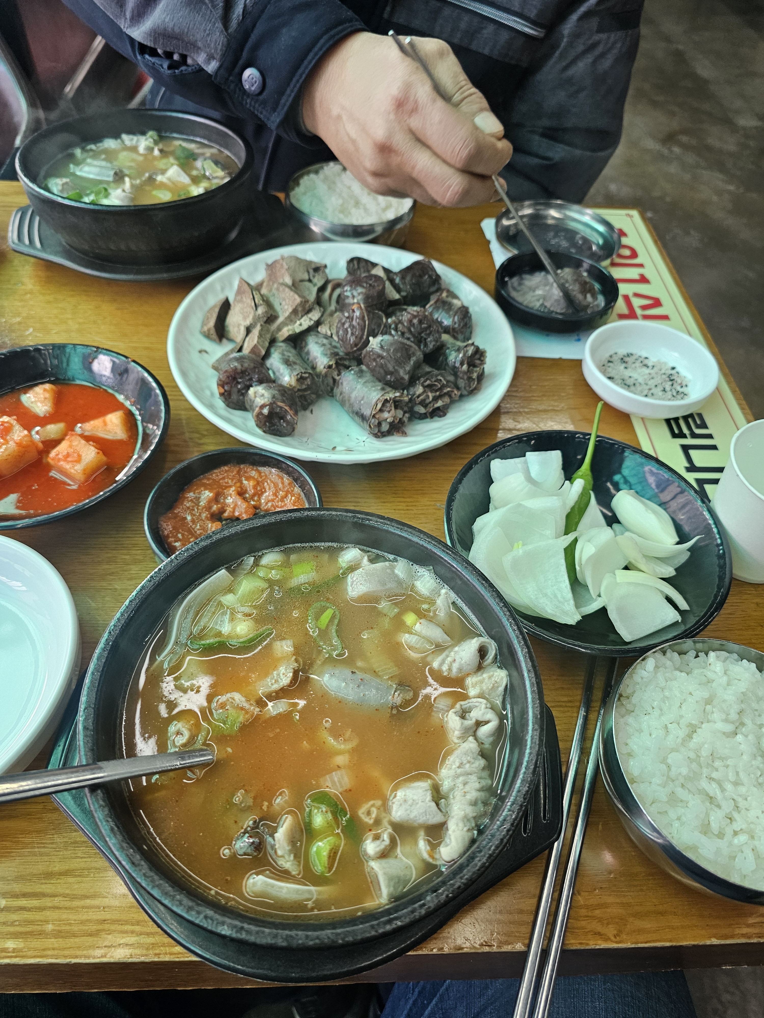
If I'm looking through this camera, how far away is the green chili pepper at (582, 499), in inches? 17.2
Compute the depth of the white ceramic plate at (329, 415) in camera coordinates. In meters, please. 0.518
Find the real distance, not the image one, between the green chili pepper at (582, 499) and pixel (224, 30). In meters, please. 0.383
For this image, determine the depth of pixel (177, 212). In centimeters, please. 53.5
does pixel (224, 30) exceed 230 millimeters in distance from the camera Yes.
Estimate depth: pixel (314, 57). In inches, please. 20.7
